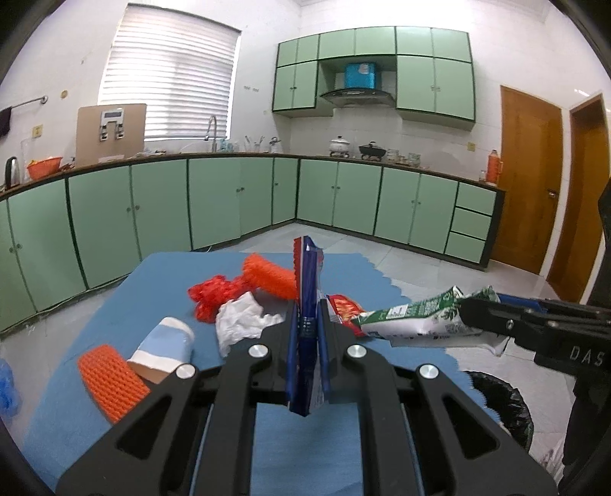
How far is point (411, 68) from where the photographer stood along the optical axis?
157.1 centimetres

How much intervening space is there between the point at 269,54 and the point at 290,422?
3.321 metres

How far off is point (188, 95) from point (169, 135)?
44.4 centimetres

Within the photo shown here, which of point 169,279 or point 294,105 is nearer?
point 169,279

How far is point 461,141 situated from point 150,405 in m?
2.786

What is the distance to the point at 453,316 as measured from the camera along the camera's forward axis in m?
0.117

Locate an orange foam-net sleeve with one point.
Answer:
(271, 279)

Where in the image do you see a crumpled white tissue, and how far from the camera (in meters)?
(244, 321), 0.276 meters

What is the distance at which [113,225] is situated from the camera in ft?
3.448

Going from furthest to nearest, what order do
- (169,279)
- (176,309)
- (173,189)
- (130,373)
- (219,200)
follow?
(219,200), (173,189), (169,279), (176,309), (130,373)

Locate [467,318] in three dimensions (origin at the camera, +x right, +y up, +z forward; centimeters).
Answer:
(9.0, -3.8, 10.5)

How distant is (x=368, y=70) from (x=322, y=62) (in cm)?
54.5

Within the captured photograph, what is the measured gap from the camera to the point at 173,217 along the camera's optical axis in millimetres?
1417

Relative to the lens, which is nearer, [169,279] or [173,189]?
[169,279]

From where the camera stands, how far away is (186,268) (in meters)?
0.457

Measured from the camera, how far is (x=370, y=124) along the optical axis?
7.871ft

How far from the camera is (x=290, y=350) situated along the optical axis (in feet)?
0.269

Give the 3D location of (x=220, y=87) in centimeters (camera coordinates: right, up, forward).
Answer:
(-89.6, 167.8, 185.3)

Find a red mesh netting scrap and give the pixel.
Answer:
(212, 298)

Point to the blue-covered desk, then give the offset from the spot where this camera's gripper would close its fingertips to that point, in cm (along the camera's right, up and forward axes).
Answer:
[160,282], offset (-28.8, -2.8, 26.2)

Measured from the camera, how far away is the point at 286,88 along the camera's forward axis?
7.696 ft
